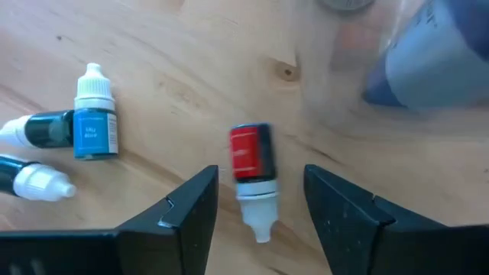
The left/right displacement of the blue-labelled bottle @ [95, 114] relative to the tool tip is 7.5 cm left.
The left/right displacement of the red-labelled bottle @ [251, 156] relative to the tool tip is 0.7 cm left.
For the arm to point straight at the red-labelled bottle @ [251, 156], its up/down shift in the gripper's own frame is 1.5 cm up.
For the fingertips to be even with the blue-labelled bottle @ [95, 114], the arm must advance 0.9 cm.
In the gripper's frame, the blue-labelled bottle @ [95, 114] sits relative to its pointing line, up or down, at 2.7 cm up.
